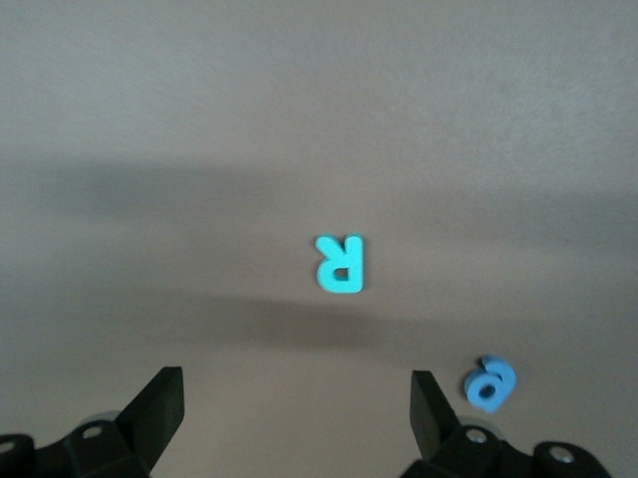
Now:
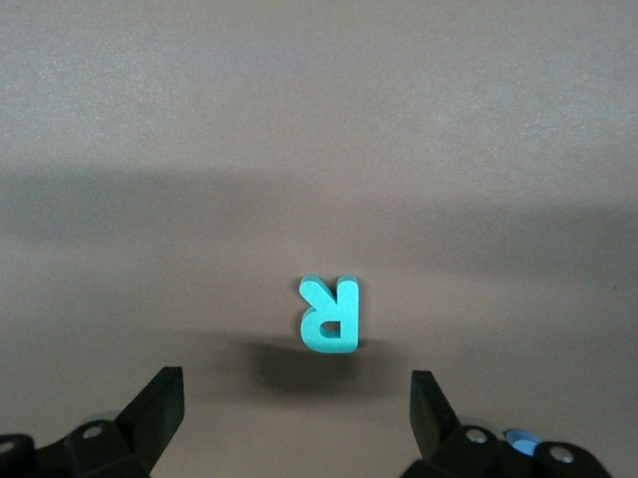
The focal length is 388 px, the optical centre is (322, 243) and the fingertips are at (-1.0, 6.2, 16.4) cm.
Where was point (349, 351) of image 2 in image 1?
[355, 291]
